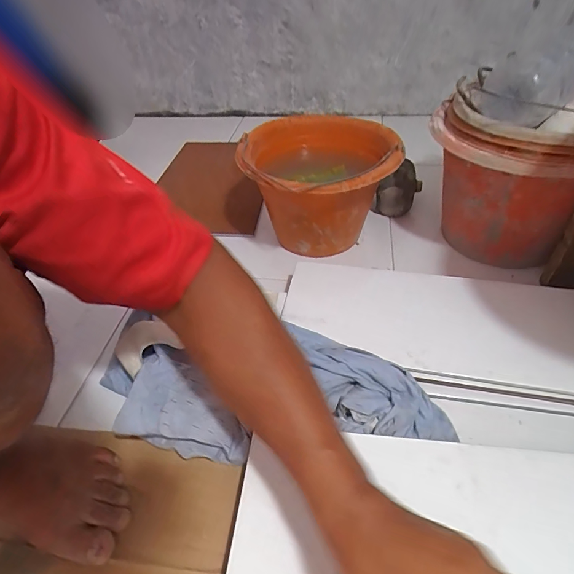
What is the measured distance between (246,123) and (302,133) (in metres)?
0.59

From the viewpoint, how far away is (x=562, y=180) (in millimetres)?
462

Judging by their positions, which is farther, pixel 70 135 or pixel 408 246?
pixel 408 246

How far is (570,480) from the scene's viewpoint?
345 millimetres

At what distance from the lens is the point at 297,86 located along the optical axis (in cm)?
106.8

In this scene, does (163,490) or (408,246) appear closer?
(163,490)

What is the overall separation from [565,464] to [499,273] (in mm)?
341

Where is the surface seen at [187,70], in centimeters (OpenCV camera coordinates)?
(-28.4, -61.6, 109.5)

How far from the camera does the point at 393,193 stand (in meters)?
0.70

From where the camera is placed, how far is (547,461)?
35.9 centimetres

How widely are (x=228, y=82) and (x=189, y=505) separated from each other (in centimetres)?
109.9

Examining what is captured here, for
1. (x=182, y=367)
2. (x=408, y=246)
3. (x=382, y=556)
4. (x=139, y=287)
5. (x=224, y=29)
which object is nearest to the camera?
(x=382, y=556)

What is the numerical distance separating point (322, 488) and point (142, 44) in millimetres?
1224

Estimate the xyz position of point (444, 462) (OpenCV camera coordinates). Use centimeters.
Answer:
(15.2, 16.9, 37.1)

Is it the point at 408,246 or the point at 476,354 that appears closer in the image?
the point at 476,354

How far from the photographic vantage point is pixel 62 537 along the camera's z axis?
1.134ft

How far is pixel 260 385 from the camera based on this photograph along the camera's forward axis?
0.27 m

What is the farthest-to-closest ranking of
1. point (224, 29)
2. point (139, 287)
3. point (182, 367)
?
1. point (224, 29)
2. point (182, 367)
3. point (139, 287)

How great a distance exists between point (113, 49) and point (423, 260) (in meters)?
1.05

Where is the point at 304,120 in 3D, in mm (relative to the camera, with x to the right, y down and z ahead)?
(32, -300, 694)

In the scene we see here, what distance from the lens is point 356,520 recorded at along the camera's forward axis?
237 millimetres

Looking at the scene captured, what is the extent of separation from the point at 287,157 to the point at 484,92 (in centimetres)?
30.4

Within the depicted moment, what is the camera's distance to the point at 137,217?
254 mm
